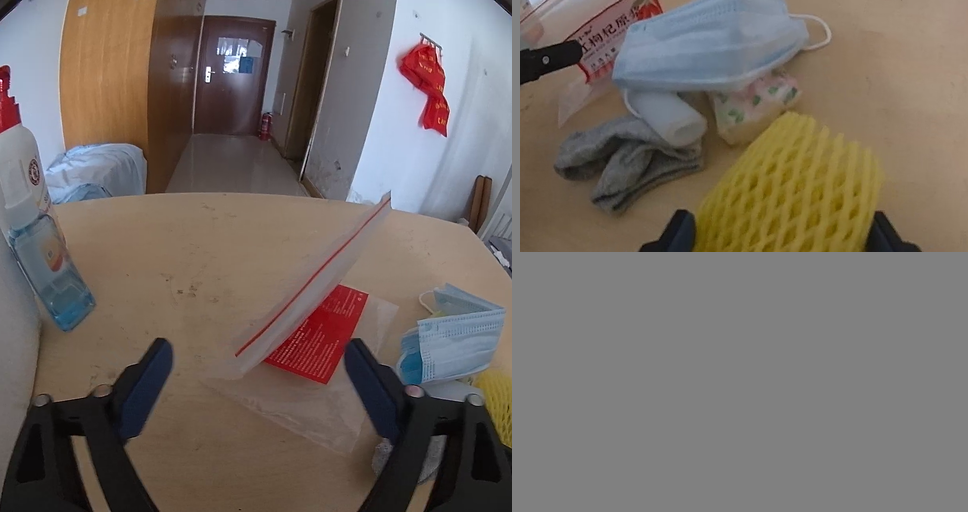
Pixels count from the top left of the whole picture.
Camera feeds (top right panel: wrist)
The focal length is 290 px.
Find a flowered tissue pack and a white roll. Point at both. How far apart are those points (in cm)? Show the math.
Flowered tissue pack: at (755, 106), depth ≈ 15.0 cm
White roll: at (670, 115), depth ≈ 13.8 cm
Offset across the image ≈ 4.2 cm
Depth offset = 15.0 - 13.8 = 1.2 cm
Total distance = sqrt(offset across the image^2 + depth offset^2) = sqrt(4.2^2 + 1.2^2) = 4.4 cm
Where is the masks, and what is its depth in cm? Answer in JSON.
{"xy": [713, 45], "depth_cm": 13.2}
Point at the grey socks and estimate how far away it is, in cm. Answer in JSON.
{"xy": [628, 163], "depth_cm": 13.4}
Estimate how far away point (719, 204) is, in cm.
10.6
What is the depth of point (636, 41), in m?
0.153
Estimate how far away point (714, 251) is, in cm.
9.8
